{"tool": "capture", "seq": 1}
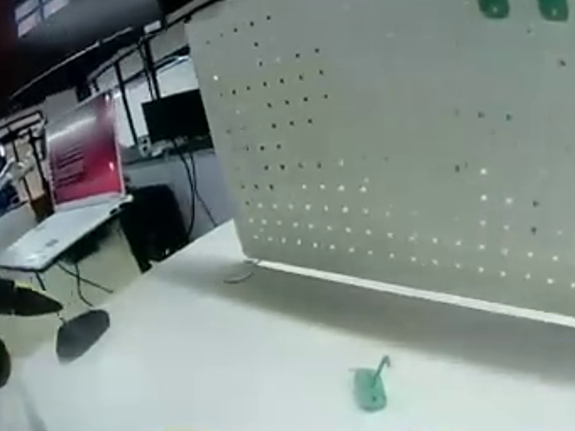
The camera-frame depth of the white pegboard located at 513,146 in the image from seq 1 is 10.4 inches.
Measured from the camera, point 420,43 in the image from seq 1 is 11.1 inches away.
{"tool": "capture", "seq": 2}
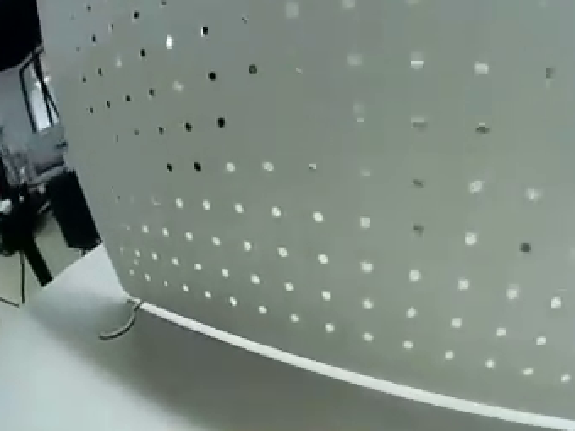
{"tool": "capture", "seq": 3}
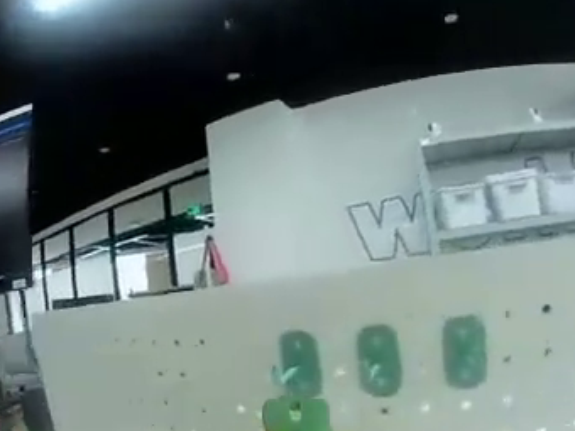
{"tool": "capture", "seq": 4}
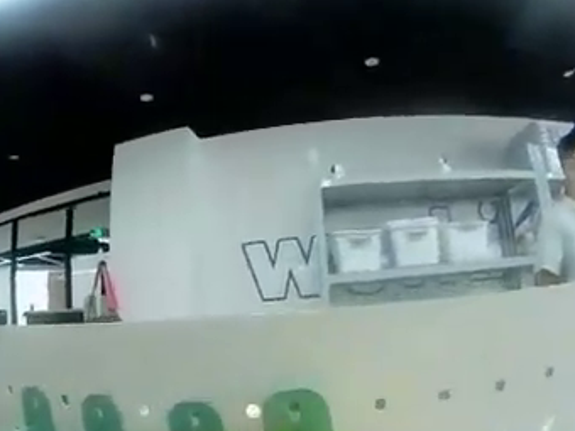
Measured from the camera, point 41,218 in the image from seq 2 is 128.5 inches away.
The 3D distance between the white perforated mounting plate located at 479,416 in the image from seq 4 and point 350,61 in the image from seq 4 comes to 97.3 inches.
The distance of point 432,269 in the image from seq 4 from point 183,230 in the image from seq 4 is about 71.4 inches.
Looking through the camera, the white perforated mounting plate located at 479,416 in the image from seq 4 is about 4.5 inches away.
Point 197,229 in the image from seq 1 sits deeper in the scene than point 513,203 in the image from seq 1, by 97.8 inches.
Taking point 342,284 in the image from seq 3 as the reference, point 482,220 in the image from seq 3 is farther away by 63.9 inches.
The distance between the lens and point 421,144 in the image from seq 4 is 108.2 inches.
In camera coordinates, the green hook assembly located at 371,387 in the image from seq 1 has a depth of 10.7 inches.
